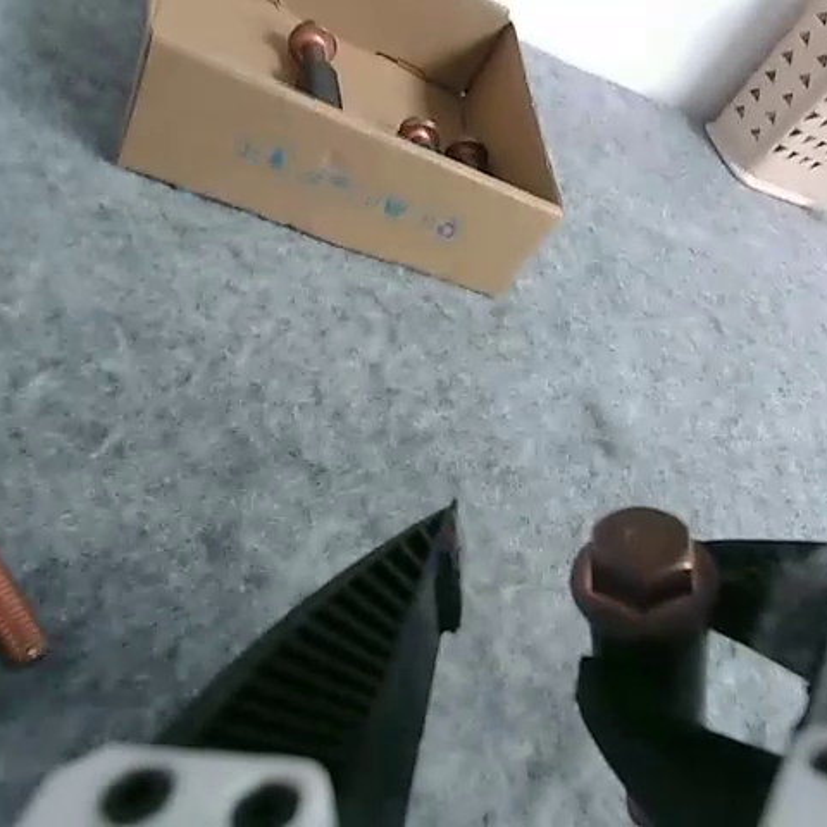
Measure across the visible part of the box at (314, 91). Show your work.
Real size ~ 15.3 cm
Endpoints: (145, 36), (552, 168)
Apparent size = sqrt((552 - 145)**2 + (168 - 36)**2) = 428 px
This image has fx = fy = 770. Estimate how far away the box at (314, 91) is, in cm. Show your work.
Distance = focal length * real size / apparent size = 770 * 15.3 / 428 = 27.5 cm
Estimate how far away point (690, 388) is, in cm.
37.1
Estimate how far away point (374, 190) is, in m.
0.272
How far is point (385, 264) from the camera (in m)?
0.299
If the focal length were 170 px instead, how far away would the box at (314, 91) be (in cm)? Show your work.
Distance = focal length * real size / apparent size = 170 * 15.3 / 428 = 6.1 cm
